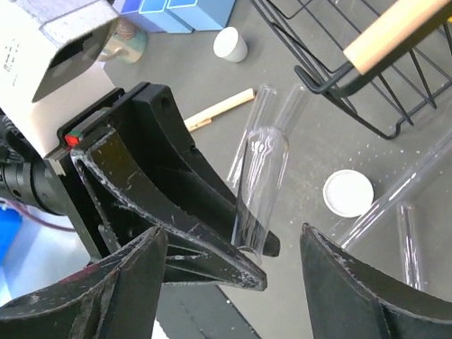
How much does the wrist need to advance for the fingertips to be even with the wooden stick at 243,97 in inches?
13.7 inches
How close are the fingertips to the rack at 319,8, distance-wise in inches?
16.9 inches
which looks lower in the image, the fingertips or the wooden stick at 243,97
the fingertips
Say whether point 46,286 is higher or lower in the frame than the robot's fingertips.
lower
